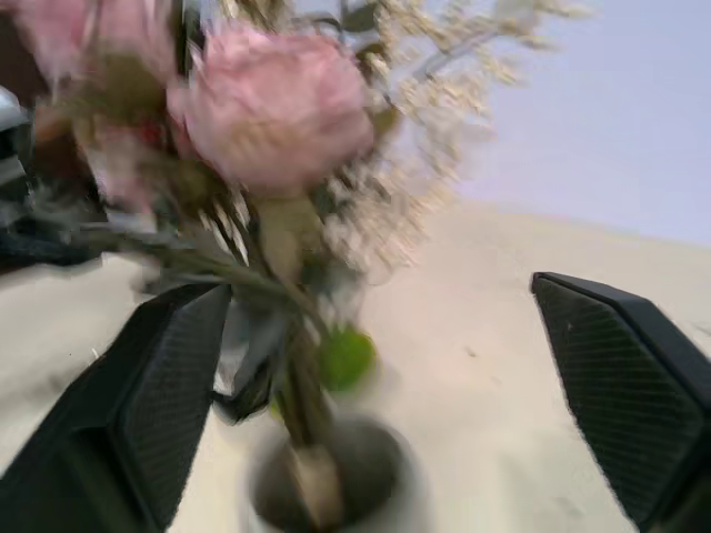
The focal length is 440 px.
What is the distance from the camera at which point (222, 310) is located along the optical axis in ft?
0.313

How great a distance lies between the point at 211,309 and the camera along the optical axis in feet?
0.291

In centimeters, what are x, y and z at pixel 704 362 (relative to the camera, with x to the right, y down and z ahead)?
(5.1, 1.4, 6.2)

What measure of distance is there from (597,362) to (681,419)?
1.8 centimetres

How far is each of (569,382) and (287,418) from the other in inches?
3.80

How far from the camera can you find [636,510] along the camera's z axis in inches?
2.68

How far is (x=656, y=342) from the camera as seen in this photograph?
65 mm

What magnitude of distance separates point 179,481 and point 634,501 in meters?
0.074

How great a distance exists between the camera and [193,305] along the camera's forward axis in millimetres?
79

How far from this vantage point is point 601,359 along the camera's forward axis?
0.247 feet

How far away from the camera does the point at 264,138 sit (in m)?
0.100

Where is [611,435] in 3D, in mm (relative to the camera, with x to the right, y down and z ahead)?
(44, 29, 73)

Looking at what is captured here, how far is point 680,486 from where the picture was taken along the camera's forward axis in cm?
6.1

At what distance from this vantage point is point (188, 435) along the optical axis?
0.252 ft

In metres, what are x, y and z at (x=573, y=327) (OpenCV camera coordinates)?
(0.044, 0.012, 0.085)

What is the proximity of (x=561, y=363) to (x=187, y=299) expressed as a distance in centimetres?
7.6
